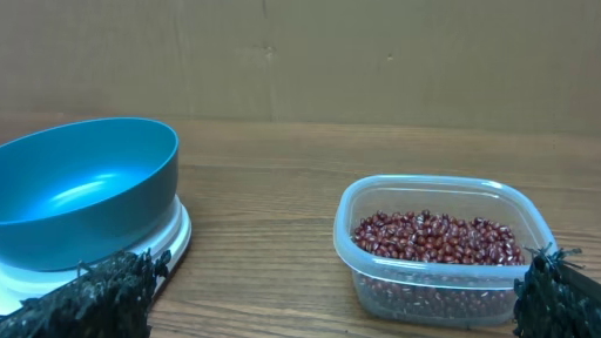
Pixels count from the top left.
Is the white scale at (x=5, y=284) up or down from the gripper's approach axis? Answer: down
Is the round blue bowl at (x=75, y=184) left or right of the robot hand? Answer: left
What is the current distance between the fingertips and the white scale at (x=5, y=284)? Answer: 0.334 m
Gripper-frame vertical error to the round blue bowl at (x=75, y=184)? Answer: down by 0.132 m
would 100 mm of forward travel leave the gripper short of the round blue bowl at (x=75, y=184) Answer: yes
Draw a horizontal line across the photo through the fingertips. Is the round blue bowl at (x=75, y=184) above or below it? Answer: above
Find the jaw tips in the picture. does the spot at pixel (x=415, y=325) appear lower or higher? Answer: lower
